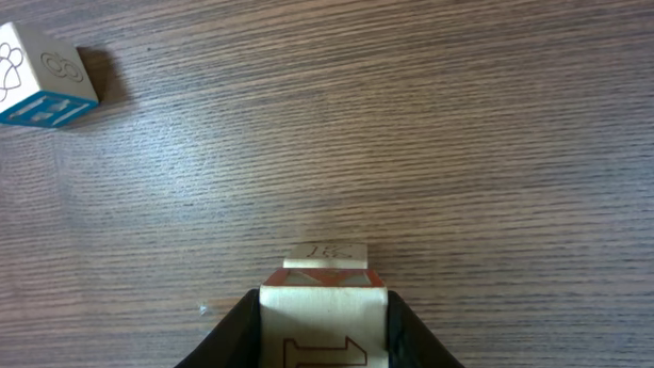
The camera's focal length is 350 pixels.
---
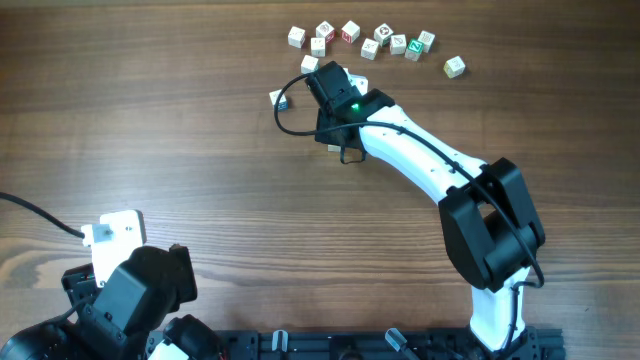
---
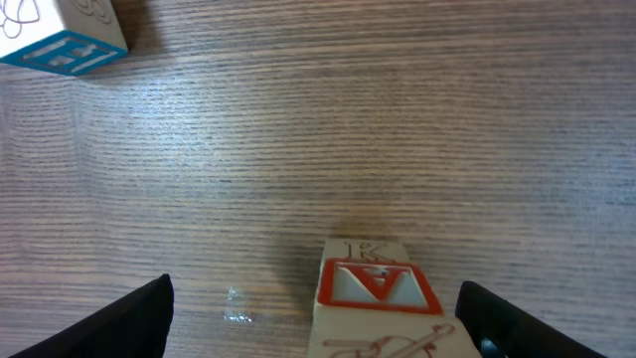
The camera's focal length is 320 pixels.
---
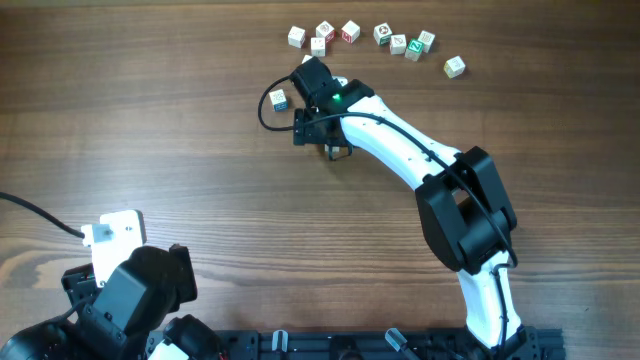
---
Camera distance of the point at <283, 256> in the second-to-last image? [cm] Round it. 14
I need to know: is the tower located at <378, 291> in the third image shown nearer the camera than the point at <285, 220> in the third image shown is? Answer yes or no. Yes
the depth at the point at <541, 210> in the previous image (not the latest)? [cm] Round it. 12
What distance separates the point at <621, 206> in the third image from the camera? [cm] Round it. 12
